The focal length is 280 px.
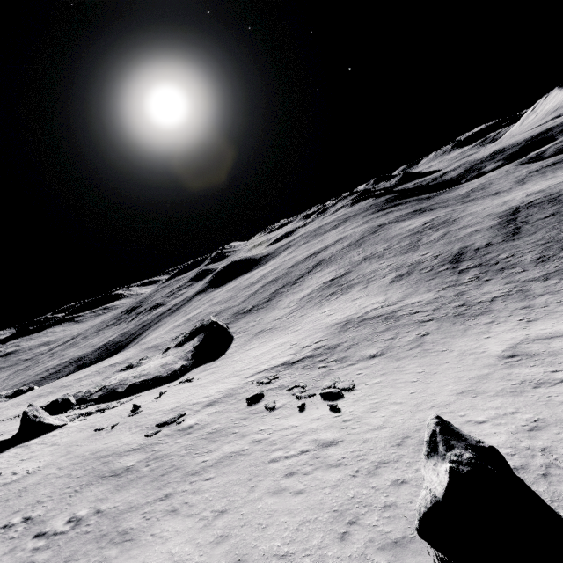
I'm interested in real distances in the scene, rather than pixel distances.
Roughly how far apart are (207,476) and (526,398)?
13.8m

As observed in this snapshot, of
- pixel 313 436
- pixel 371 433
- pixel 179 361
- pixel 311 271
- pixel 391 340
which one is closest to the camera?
pixel 371 433

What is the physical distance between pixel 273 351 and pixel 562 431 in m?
24.2

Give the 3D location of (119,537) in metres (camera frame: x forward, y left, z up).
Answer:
(10.21, 5.89, -9.30)

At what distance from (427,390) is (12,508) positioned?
21.7 m

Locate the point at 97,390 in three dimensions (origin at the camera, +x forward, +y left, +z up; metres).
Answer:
(40.69, 26.64, -15.70)

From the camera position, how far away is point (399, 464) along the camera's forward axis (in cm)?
970

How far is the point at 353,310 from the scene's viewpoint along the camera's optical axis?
34.6 meters

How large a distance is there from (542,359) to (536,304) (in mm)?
9452

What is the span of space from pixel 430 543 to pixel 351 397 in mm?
9612

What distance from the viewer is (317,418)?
1448 cm

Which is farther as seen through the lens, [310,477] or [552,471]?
[310,477]

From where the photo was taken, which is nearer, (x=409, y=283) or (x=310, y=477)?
(x=310, y=477)

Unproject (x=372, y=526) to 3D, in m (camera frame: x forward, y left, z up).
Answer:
(7.78, -2.52, -6.77)

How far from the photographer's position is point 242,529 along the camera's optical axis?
895 centimetres

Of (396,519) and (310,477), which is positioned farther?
(310,477)

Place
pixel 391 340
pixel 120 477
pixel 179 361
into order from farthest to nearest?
pixel 179 361, pixel 391 340, pixel 120 477

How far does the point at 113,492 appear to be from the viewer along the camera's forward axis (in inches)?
518

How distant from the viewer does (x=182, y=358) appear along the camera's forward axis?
4338cm

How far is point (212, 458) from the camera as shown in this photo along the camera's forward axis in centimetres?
1347

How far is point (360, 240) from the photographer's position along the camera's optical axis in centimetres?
7962

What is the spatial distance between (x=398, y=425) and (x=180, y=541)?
29.6 ft

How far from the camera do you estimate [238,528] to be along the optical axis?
9.02 m
